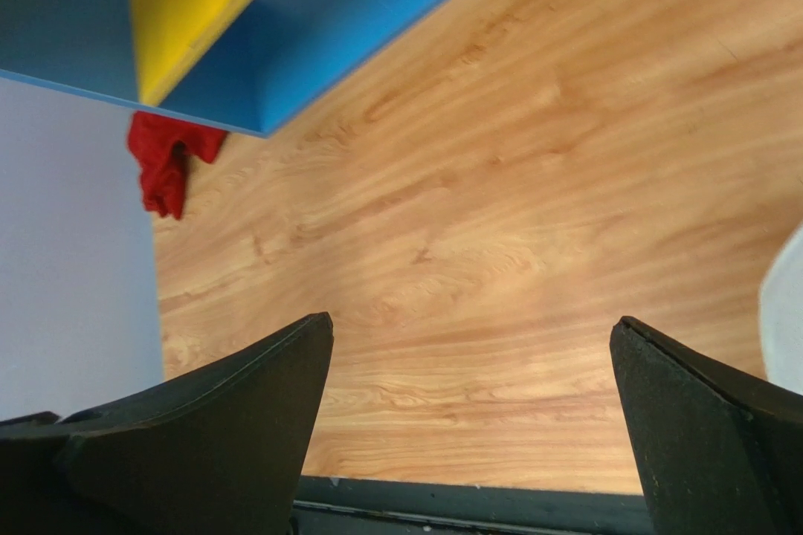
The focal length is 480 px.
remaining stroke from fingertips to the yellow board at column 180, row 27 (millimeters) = 356
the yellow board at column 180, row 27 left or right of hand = left
